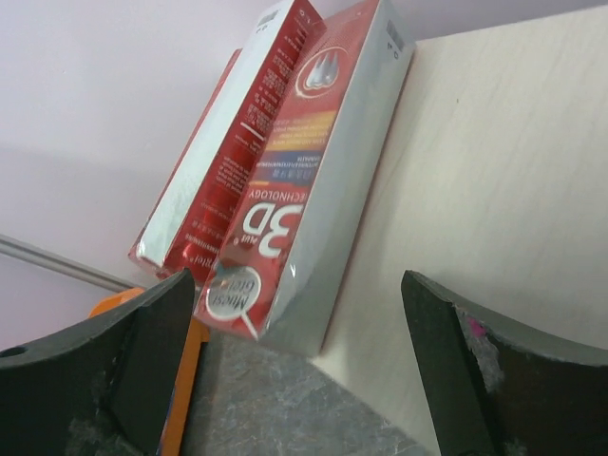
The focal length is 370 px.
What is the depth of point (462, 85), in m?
0.19
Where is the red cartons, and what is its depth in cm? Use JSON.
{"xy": [286, 190], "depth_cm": 18.2}
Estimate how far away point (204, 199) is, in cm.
20.6
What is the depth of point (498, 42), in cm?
18.9
